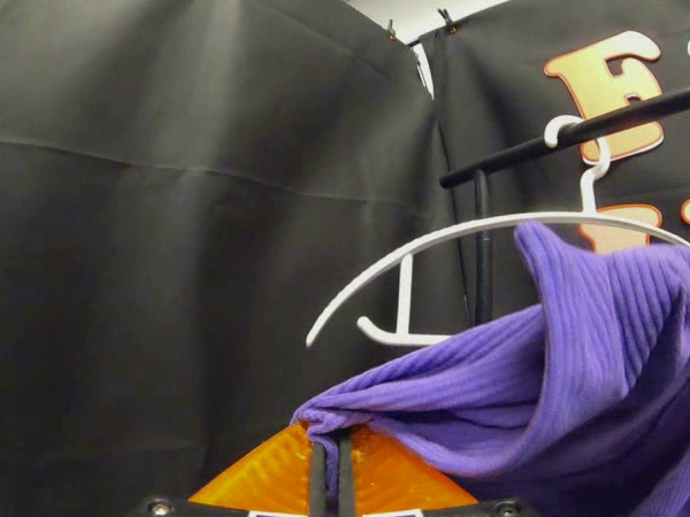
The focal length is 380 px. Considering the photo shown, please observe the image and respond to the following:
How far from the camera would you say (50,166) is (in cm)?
28.9

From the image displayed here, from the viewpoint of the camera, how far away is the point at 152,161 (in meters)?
0.381

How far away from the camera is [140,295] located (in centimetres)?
36.0

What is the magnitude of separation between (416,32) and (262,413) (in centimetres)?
124.3

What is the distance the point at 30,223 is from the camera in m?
0.275

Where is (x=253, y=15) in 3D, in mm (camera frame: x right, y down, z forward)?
(-159, -485, 500)

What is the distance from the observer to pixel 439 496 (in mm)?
76

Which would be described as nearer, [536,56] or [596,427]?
[596,427]

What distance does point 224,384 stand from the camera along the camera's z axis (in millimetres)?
417

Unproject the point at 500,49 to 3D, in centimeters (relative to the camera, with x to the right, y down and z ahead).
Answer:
(39.8, -59.2, 72.6)

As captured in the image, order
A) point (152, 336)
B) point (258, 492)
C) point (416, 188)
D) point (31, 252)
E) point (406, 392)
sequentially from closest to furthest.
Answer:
point (258, 492), point (406, 392), point (31, 252), point (152, 336), point (416, 188)

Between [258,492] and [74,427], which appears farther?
[74,427]

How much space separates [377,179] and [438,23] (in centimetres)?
74.3

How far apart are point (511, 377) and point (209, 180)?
0.432m

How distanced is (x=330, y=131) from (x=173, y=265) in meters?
0.377

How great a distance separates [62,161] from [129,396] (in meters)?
0.304

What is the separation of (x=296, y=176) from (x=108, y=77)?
32.0 cm

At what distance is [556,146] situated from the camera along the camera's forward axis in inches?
9.98

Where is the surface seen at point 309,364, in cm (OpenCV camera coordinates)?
(-5.0, 17.6, 51.4)

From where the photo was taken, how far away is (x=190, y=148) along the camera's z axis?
418 millimetres

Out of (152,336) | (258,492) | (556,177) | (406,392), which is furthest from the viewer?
(556,177)

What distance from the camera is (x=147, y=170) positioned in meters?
0.376

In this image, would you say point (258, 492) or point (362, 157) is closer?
point (258, 492)
